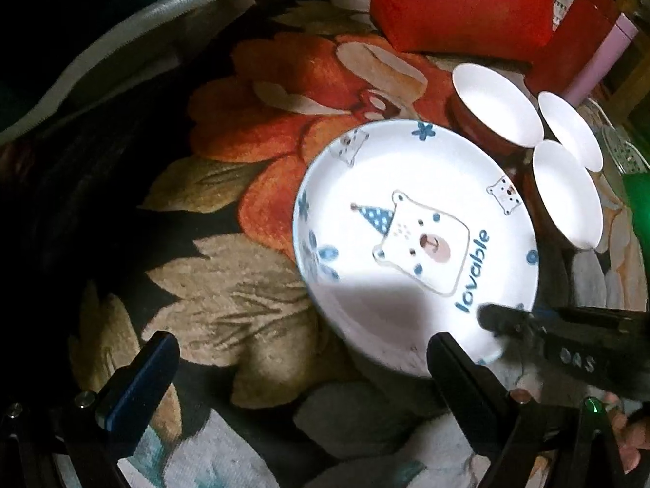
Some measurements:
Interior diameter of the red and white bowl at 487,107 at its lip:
10.0 centimeters
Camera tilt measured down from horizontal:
69 deg
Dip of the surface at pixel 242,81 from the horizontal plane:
0 deg
